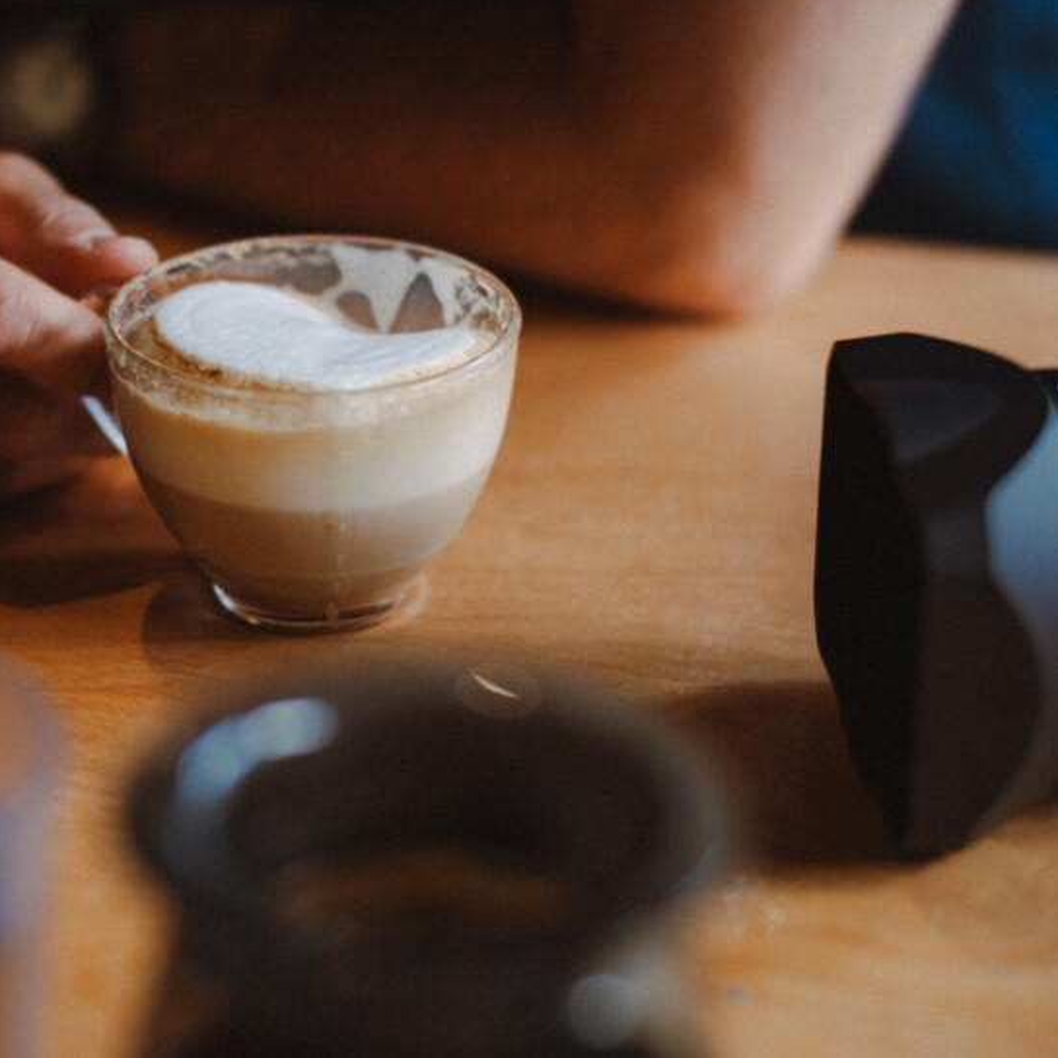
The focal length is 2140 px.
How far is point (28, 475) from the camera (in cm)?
49.2
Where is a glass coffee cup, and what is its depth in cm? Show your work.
Position in the image: (325, 426)
Opposite edges: (183, 547), (481, 267)
Span in pixels = √((481 − 183)² + (547 − 267)²) = 409 px
True span ≈ 8.0 cm
Distance = focal length × true span / span in pixels = 2140 × 8.0 / 409 = 41.9 cm
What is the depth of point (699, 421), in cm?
52.5
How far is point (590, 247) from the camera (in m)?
0.603
